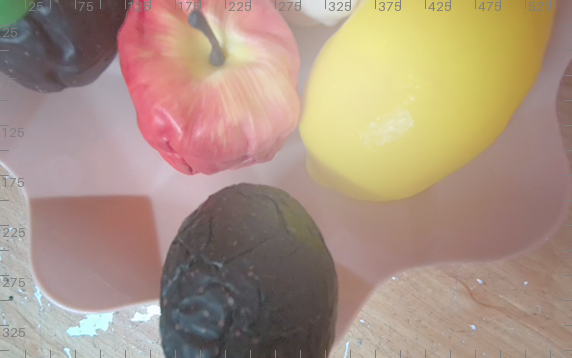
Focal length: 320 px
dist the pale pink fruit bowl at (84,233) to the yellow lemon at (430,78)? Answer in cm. 13.9
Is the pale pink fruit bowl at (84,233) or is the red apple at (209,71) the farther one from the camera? pale pink fruit bowl
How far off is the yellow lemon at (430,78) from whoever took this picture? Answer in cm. 9.7
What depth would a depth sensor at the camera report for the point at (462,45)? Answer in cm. 9.5
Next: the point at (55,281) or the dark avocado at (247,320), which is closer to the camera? dark avocado at (247,320)
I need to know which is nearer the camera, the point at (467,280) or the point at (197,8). point at (197,8)
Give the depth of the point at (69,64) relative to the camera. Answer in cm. 10.4
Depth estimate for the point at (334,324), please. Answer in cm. 8.9
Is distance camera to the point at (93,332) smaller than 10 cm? no
